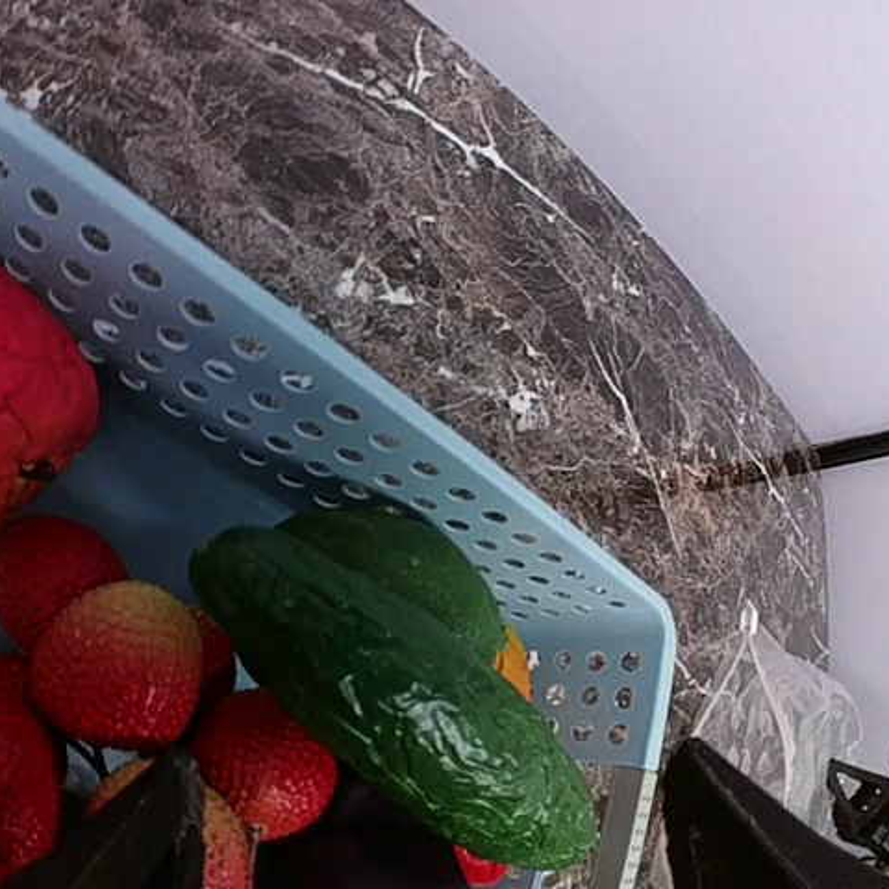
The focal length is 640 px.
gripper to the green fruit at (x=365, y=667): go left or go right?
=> left
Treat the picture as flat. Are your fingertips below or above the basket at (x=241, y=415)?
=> below
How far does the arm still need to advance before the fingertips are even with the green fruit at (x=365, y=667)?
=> ~0.030 m
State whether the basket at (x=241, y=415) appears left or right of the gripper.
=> left
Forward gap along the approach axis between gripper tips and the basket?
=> ~0.101 m
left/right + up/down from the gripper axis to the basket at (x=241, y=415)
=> 0.054 m left, 0.024 m up
